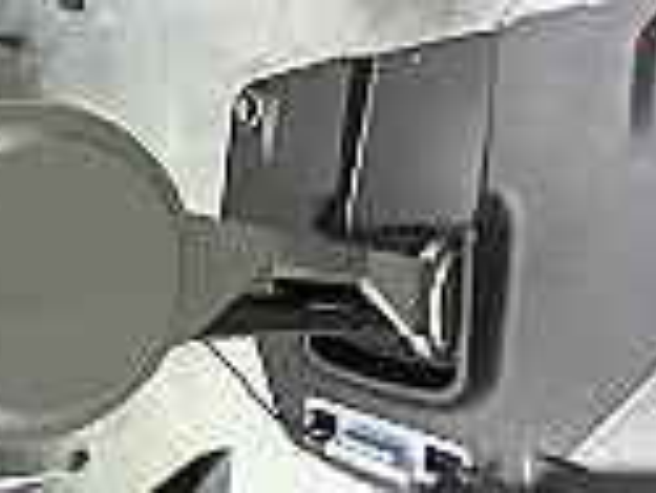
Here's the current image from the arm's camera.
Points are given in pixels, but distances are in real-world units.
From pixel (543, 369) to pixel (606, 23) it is thirty-three centimetres.
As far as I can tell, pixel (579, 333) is forty-four centimetres from the camera.
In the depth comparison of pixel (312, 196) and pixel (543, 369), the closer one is pixel (543, 369).
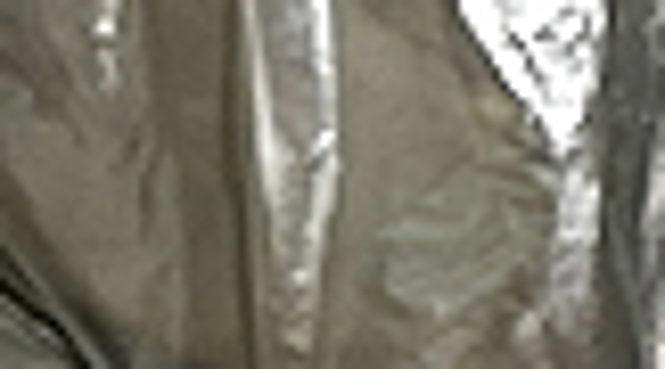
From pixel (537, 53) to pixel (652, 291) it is five centimetres.
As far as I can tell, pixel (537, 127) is thirteen centimetres from the camera.
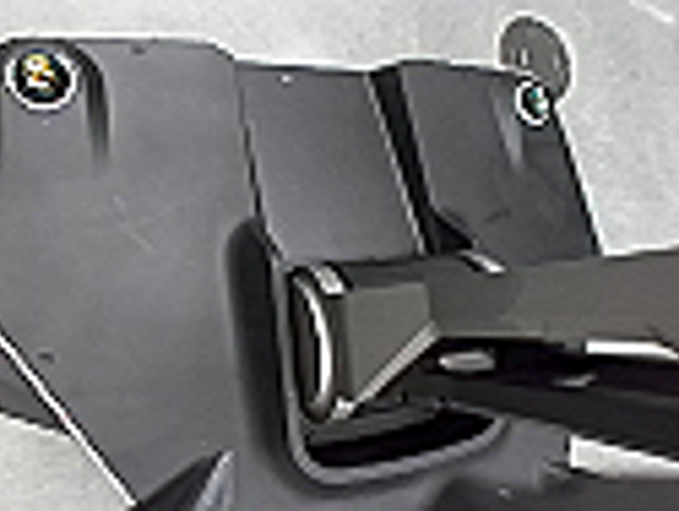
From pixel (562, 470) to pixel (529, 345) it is twenty-nine centimetres.
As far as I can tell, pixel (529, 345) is thirty-one centimetres from the camera.
